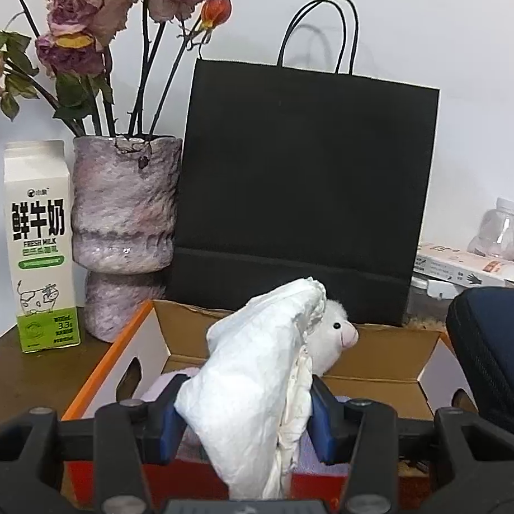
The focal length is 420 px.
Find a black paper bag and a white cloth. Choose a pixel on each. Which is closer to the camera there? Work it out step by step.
Black paper bag: pixel (306, 170), depth: about 40.3 cm
White cloth: pixel (248, 402), depth: about 11.4 cm
Compare the depths: 11.4 < 40.3
Closer to the camera: white cloth
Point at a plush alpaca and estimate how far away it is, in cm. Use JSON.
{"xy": [334, 334], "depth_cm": 37.7}
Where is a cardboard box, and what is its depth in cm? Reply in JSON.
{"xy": [406, 369], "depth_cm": 44.9}
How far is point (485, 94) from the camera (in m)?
0.452
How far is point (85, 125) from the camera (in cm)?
44.4
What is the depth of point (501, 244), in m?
0.482
